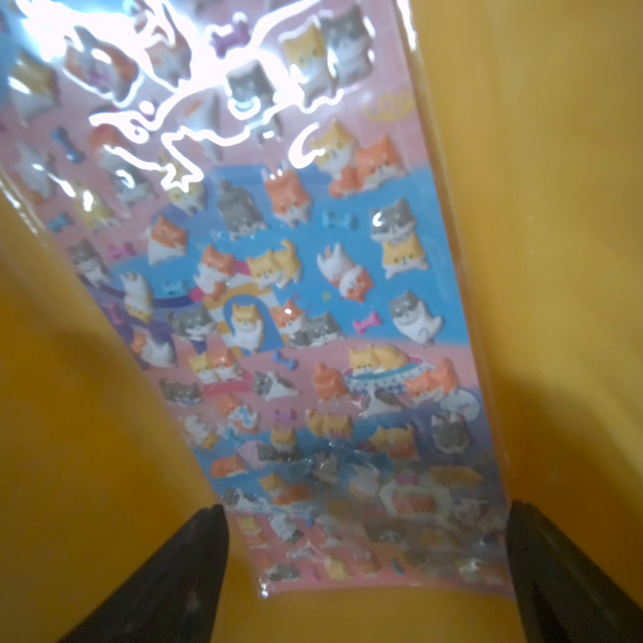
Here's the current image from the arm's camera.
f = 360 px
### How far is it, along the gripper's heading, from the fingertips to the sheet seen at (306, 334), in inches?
1.0in

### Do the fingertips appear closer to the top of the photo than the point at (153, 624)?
yes

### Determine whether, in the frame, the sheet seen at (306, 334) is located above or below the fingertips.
above

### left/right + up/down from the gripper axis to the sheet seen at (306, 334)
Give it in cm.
1.8cm left, then 4.0cm up

